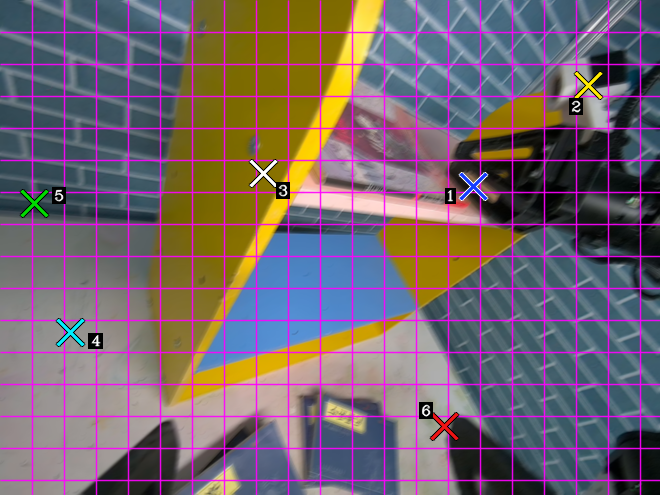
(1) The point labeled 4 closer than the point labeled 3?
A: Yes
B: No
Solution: B
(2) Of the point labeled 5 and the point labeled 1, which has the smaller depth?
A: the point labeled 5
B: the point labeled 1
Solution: B
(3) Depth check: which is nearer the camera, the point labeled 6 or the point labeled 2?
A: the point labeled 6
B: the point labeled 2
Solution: B
